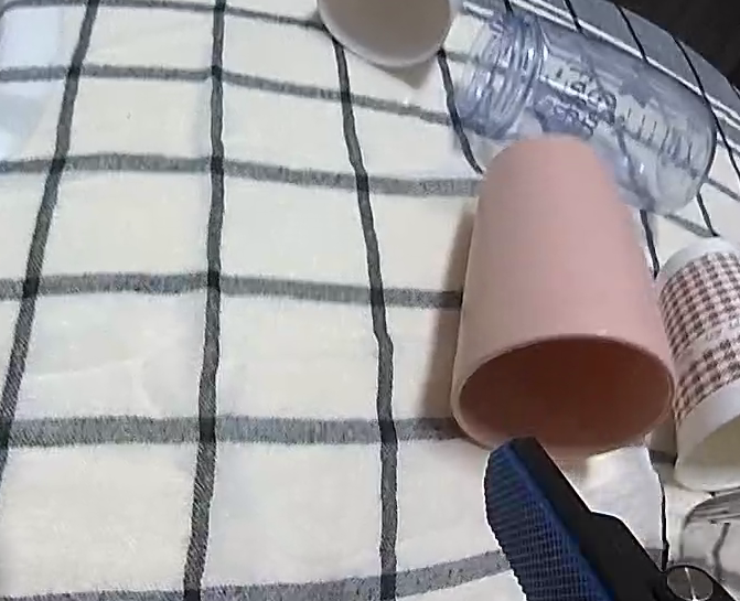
- How much distance separates the camera from the surface at x=621, y=82? (in cm) Tell me briefly.
- Roughly 29 centimetres.
- i need the depth for the surface at x=22, y=204
(in cm) Tell me briefly.
- Its depth is about 21 centimetres.
- What distance is the surface at x=298, y=424 from the camera at? (in cm) Tell me briefly.
- Roughly 21 centimetres.
